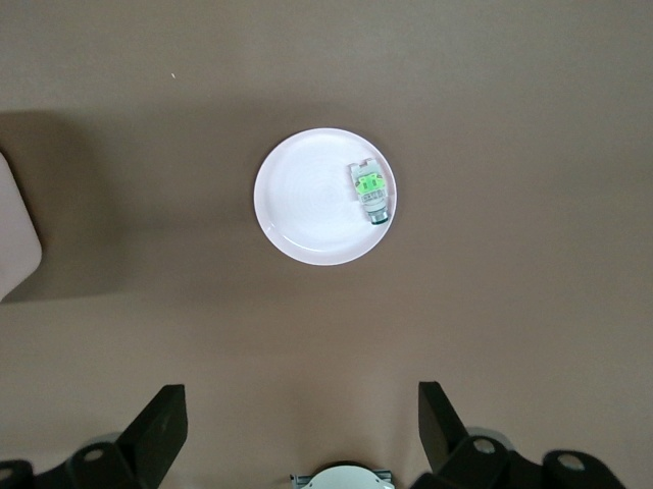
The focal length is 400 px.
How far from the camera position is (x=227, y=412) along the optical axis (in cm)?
66.3

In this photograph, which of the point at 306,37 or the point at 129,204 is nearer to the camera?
the point at 306,37

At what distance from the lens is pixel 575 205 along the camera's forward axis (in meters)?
0.54

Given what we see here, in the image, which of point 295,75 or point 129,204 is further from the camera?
point 129,204

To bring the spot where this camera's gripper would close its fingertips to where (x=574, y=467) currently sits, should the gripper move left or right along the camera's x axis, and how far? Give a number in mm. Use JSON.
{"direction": "right", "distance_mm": 69}

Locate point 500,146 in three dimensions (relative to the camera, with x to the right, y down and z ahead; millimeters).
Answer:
(222, -129, 507)

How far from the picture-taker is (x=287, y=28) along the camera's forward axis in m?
0.45

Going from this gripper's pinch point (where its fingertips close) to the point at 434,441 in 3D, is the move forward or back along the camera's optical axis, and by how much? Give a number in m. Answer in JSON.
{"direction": "back", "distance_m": 0.037}

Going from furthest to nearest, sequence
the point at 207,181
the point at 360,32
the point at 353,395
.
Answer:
the point at 353,395
the point at 207,181
the point at 360,32

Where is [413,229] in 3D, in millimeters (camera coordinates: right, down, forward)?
(118, -23, 548)

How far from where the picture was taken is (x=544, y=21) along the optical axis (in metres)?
0.45

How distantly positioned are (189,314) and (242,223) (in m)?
0.17

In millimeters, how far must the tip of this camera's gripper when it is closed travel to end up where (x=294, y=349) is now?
468

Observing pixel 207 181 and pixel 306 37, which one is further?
pixel 207 181

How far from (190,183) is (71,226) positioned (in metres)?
0.18

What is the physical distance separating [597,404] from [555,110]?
0.53 meters

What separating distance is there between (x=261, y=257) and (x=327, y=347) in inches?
7.15

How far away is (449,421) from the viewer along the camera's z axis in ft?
0.39

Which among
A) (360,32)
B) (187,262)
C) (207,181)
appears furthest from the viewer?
(187,262)

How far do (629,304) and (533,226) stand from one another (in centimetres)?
22.1

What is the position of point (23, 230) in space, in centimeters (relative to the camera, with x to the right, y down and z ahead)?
(-38.7, -2.0, 49.6)

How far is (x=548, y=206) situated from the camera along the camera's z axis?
541 millimetres

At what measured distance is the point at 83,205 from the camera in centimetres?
51.9

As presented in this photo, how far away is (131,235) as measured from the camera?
1.765ft

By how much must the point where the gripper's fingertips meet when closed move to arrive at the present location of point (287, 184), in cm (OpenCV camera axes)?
(-4.3, -13.9, 35.0)

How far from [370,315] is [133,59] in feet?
1.50

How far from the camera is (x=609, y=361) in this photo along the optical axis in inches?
25.57
